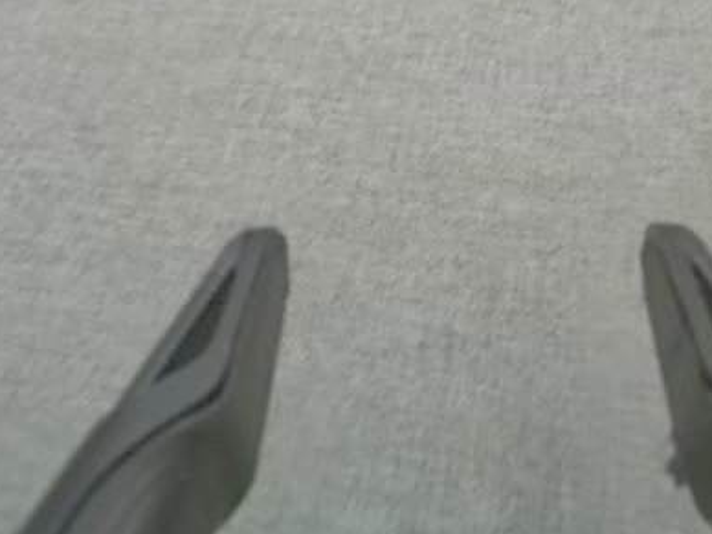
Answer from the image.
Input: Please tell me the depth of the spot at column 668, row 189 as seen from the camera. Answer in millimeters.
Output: 167 mm
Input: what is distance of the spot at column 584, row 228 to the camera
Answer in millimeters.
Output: 163 mm
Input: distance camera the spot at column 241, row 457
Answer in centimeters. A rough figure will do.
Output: 9 cm
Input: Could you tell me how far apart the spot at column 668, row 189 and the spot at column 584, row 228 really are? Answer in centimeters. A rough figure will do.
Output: 2 cm
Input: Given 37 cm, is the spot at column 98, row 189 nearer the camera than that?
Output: Yes
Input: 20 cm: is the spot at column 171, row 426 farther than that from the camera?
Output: No
